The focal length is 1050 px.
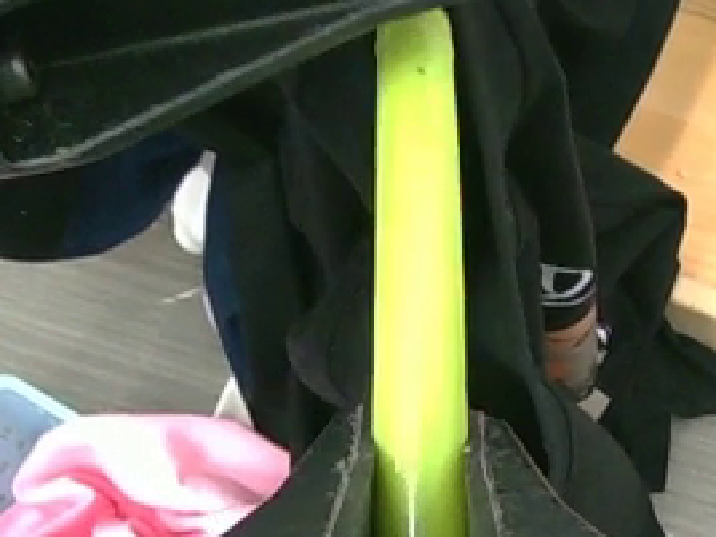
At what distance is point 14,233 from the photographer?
365mm

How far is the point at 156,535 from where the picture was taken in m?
0.481

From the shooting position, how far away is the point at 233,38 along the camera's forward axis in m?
0.134

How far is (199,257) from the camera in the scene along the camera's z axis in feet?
2.116

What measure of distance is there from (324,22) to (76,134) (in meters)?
0.034

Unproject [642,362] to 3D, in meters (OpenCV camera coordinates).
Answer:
(0.135, 0.044, 0.488)

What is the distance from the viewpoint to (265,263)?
16.32 inches

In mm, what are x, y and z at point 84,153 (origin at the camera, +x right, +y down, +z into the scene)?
(-33, -14, 131)

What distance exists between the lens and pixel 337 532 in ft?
0.322

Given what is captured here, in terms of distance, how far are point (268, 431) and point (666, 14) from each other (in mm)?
264

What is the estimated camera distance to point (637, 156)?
61.6cm

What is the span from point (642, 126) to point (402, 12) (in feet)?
1.705

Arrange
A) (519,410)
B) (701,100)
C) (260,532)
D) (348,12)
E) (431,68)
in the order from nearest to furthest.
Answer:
(260,532), (348,12), (431,68), (519,410), (701,100)

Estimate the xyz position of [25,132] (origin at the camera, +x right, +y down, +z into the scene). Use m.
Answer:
(-0.040, -0.016, 0.129)

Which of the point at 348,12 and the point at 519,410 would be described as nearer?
the point at 348,12

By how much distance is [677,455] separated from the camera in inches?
20.72

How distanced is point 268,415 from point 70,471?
4.19 inches

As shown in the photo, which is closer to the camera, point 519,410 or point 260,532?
point 260,532

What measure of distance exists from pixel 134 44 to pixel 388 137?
37 millimetres

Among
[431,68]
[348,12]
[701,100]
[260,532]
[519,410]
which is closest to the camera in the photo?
[260,532]

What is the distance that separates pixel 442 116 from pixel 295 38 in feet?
0.098

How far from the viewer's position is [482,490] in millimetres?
110
